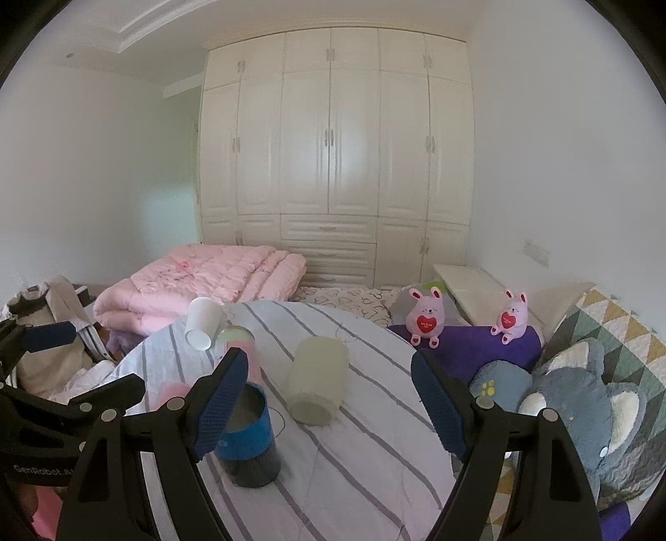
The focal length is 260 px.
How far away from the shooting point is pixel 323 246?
2.082m

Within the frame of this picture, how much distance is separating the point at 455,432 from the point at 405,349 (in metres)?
0.388

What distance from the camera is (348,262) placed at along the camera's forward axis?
6.905 ft

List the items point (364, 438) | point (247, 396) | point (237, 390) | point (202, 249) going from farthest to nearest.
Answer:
point (202, 249)
point (364, 438)
point (247, 396)
point (237, 390)

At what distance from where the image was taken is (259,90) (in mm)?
1644

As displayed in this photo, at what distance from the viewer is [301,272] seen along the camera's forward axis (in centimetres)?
161.2

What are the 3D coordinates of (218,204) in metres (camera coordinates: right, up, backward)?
(-0.975, 0.711, -2.055)

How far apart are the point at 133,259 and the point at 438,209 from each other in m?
3.120

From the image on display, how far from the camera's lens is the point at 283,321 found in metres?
0.525

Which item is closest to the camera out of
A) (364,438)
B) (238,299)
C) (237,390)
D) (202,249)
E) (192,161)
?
(237,390)

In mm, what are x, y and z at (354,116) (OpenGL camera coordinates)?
(204, 1299, -1669)

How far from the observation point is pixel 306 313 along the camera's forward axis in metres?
0.554

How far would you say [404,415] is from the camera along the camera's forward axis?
0.297m

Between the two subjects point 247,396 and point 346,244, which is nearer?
point 247,396

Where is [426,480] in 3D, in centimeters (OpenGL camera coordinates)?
(10.6, -21.3, -20.5)

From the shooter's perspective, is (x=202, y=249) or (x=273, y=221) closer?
(x=202, y=249)

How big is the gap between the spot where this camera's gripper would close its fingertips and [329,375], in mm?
183

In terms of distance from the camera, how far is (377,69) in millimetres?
1481

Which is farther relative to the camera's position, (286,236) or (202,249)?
(286,236)

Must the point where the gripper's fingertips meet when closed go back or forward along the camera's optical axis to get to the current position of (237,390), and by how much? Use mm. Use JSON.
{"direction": "back", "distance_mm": 31}

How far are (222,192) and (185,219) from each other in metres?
1.361

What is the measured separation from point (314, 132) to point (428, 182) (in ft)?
3.183

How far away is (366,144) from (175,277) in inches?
63.26

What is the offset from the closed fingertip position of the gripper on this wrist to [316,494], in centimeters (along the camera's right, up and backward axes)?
(-1.4, -17.7, -6.8)

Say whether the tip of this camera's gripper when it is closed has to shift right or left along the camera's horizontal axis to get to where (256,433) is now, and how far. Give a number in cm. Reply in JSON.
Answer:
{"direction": "left", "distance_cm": 5.9}

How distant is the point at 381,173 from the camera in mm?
1812

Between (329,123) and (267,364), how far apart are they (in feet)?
6.273
